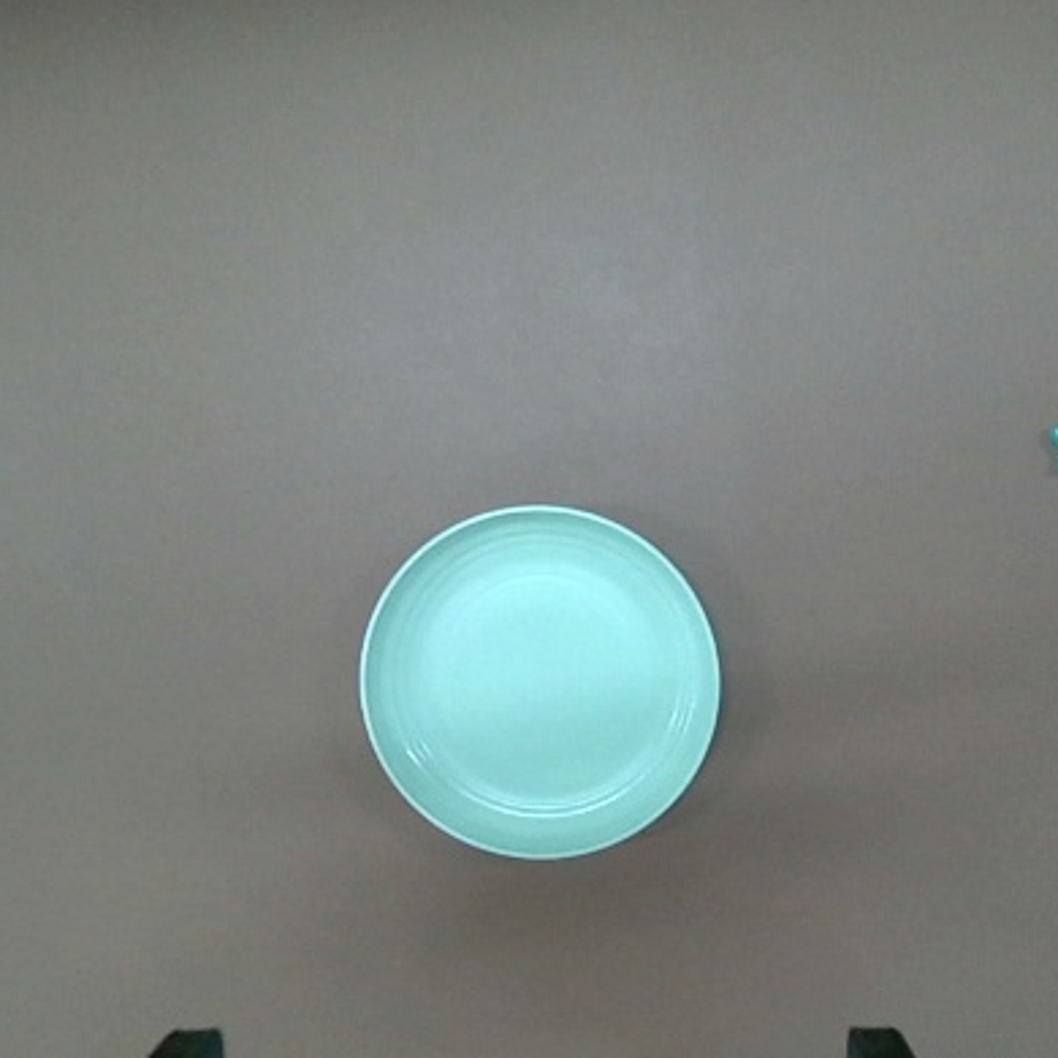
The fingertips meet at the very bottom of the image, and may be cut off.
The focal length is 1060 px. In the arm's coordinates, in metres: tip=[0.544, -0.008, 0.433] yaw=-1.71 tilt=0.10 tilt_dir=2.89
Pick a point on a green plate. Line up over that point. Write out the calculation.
Green plate: pixel (538, 655)
Going straight down, the gripper lands at: (595, 618)
Gap right in the picture: about -0.033 m
Gap up in the picture: about -0.020 m
Picture right, in the arm's axes = (cos(yaw), sin(yaw)) = (cos(-1.71), sin(-1.71)) = (-0.139, -0.990)
Picture up, in the arm's axes = (-sin(yaw), cos(yaw)) = (0.990, -0.139)
Move = gap right * picture right + gap up * picture up = -0.033 * (-0.139, -0.990) + (-0.020) * (0.990, -0.139) = (-0.015, 0.035) m
Target = tip + move = (0.544, -0.008) + (-0.015, 0.035) = (0.529, 0.027) m
Length of the move = sqrt((-0.015)^2 + 0.035^2) = 0.038 m
Already lined up (within 0.02 m)? 0.038 >= 0.02, so no
